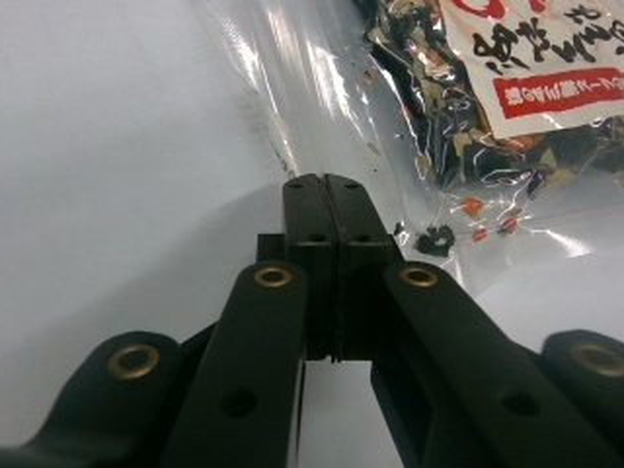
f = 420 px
**Which is the more faraway one, the spot at <451, 49> or the spot at <254, 201>?**
the spot at <451, 49>

**What's the spatial distance between the spot at <334, 55> and the spot at <172, 123>, in cm?**
about 4.8 cm

**Could you figure out which of the spot at <211, 145> and the spot at <0, 396> is farther away?**
the spot at <211, 145>

**how far is it the spot at <127, 279> to the spot at <451, 49>
Answer in cm.**
about 11.4 cm

**For this image, determine the depth of the spot at <127, 279>. Answer in cm.**
about 9.0 cm

**Measure the straight-line distance from the spot at <211, 145> to the spot at <0, 396>. Answer in cm.**
about 7.0 cm

**What distance separates the spot at <334, 55> from the camera, in cm?**
about 11.8 cm

**Guess how far the spot at <172, 123> is from the lens. Answer in cm.**
about 10.7 cm

